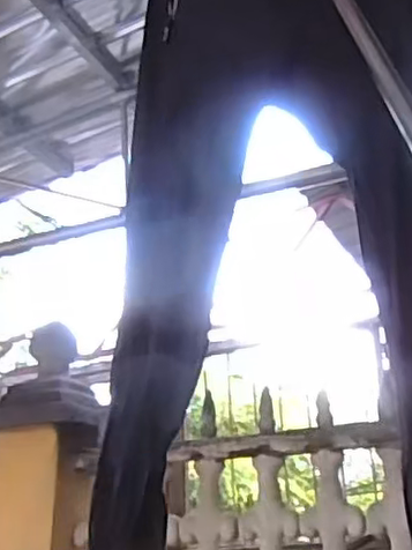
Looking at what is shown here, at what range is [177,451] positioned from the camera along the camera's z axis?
83.33 inches

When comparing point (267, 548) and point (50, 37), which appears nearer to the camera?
point (267, 548)

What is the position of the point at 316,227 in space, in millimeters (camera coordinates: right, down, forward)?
(451, -195, 2919)

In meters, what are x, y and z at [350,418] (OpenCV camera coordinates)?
(0.396, 0.393, 1.990)

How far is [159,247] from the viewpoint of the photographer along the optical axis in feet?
3.00

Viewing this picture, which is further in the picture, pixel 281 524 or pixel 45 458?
pixel 45 458

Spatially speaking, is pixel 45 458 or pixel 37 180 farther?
pixel 37 180

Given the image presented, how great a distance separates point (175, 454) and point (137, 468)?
1.32 meters

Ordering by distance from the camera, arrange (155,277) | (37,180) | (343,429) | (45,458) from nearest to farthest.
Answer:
(155,277) < (343,429) < (45,458) < (37,180)

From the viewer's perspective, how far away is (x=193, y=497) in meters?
2.13

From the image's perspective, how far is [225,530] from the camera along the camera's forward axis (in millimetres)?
2023

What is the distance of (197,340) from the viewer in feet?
2.88

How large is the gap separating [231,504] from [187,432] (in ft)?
0.86

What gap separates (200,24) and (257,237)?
1934mm

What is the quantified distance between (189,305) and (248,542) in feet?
4.35

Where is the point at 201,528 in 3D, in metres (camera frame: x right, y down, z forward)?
(-0.012, 0.705, 2.054)

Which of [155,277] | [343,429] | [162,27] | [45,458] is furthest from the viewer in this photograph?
[45,458]

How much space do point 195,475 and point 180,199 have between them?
1.37 metres

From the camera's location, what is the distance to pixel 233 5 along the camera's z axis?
105.3 cm

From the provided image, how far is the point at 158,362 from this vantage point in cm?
87.8

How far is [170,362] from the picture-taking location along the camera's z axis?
87.5 cm

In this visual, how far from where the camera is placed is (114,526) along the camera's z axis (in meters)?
0.81

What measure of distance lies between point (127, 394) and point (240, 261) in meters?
2.02
